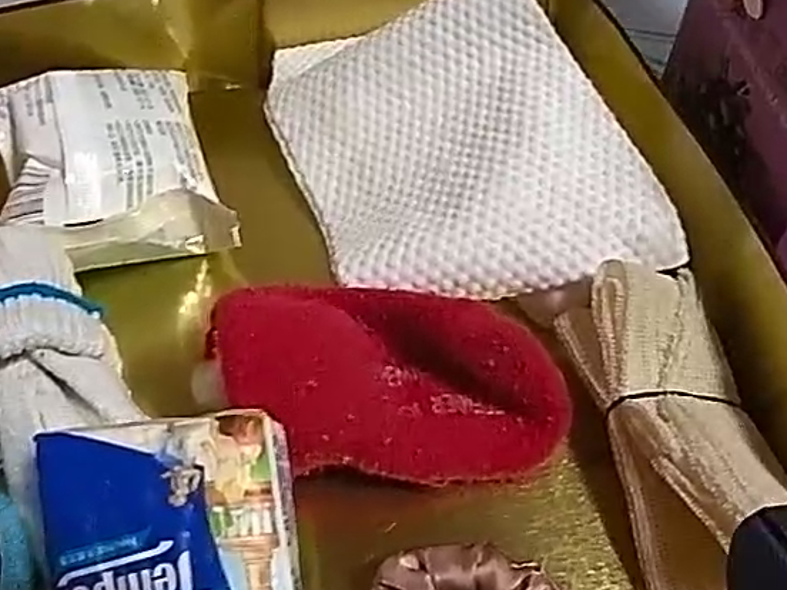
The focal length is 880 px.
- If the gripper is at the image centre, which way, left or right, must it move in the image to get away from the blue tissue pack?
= right
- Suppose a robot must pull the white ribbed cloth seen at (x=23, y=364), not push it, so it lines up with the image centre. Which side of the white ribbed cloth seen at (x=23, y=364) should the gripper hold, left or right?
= right
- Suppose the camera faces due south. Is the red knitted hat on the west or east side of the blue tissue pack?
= west
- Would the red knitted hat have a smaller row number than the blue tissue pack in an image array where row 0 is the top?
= yes
